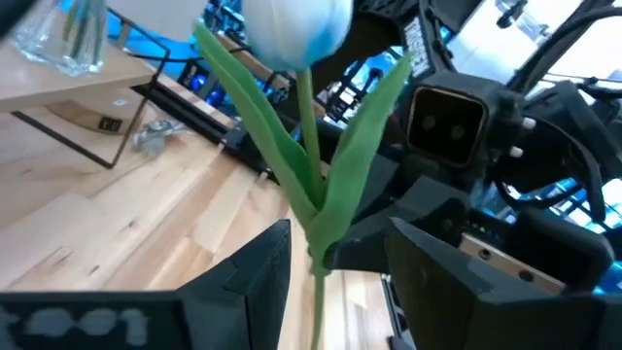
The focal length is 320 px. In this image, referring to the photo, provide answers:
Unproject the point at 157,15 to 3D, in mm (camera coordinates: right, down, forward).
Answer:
(-201, -211, 403)

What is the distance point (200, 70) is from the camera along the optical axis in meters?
2.423

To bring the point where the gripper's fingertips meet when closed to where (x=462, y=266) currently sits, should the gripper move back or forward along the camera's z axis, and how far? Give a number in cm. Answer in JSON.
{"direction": "back", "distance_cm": 4.0}

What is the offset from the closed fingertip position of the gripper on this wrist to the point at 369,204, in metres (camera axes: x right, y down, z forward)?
(0.020, -0.005, 0.057)

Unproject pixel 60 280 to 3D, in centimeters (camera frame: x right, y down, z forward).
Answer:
(-22.2, 9.0, 27.4)

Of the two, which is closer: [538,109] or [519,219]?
[519,219]

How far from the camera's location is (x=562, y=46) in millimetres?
558

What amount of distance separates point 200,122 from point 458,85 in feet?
1.942

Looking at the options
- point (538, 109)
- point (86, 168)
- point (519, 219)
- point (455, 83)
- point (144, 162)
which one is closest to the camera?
point (519, 219)

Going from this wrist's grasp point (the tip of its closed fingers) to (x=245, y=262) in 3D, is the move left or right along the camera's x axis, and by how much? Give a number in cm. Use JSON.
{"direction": "left", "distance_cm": 2.6}

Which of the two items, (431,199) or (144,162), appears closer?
(431,199)

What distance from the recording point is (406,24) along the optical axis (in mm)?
422

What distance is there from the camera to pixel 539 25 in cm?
377.6

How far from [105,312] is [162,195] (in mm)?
448

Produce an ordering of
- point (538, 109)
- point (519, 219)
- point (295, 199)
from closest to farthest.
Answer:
point (295, 199)
point (519, 219)
point (538, 109)

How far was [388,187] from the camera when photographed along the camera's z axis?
182 millimetres

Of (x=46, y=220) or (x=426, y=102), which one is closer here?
(x=426, y=102)

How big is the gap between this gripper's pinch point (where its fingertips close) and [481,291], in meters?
0.055

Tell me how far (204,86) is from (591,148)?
93.90 inches

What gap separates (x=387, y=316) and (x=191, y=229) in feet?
1.182

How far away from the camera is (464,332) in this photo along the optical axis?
0.062 metres

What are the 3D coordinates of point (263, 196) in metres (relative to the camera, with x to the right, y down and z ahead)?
(-0.096, 0.037, 0.617)

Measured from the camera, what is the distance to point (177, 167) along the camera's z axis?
1.693 feet

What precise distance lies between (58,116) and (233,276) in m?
0.516

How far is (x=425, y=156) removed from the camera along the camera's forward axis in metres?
0.204

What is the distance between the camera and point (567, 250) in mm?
151

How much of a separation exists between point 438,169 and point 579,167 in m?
0.098
